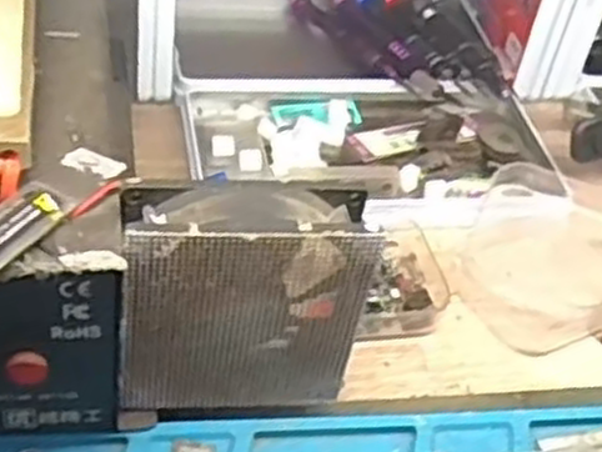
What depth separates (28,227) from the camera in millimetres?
258

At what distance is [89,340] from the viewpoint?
0.275 meters

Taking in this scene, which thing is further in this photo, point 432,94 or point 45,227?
point 432,94

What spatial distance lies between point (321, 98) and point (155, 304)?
0.727ft

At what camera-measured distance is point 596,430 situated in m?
0.342

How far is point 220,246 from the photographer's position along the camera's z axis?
274mm

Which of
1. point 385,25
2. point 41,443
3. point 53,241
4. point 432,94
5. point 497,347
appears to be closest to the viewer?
point 53,241

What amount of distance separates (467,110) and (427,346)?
0.173 metres

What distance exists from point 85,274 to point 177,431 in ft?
0.269

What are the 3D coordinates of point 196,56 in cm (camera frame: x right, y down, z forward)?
(-6.1, -9.9, 54.3)

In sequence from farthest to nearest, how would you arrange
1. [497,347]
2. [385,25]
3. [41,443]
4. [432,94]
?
[385,25]
[432,94]
[497,347]
[41,443]

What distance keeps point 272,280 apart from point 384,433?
0.265 ft

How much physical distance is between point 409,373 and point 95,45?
17.3cm

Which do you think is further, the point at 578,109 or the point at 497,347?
the point at 578,109

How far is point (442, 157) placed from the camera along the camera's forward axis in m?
0.456

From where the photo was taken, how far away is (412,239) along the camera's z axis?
16.09 inches

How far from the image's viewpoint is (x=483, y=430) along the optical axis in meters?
0.331

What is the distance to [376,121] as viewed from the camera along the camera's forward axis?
47.7cm

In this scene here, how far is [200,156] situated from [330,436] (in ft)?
0.535

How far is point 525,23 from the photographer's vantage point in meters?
0.497

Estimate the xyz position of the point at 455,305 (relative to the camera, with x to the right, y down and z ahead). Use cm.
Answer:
(6.5, 3.4, 39.1)

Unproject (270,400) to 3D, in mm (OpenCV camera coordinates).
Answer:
(-11, 62, 324)

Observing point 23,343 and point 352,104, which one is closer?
point 23,343
